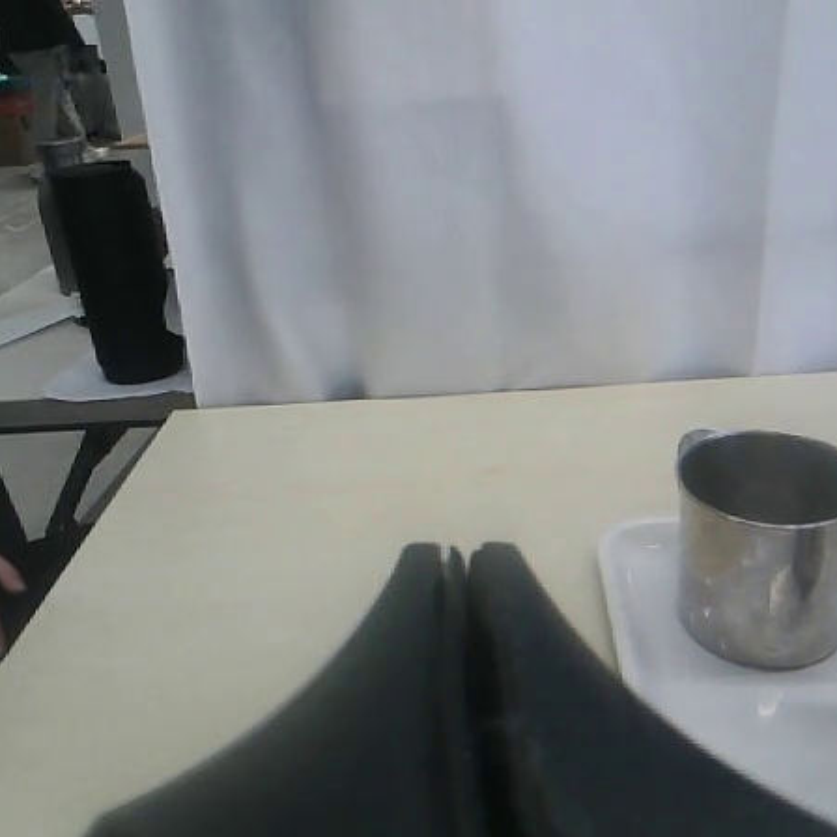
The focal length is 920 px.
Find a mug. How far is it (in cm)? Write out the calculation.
Position in the image: (772, 503)
Edges: (768, 668), (774, 432)
Span in pixels = sqrt((774 - 768)^2 + (668 - 432)^2) = 236 px
Physical span ≈ 11.3 cm
Distance from the camera = focal length * physical span / span in pixels = 920 * 11.3 / 236 = 44.1 cm
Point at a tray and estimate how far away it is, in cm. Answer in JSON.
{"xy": [819, 733], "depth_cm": 39.3}
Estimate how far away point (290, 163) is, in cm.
65.6
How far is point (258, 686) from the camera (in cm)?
44.7
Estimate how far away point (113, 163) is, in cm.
78.7
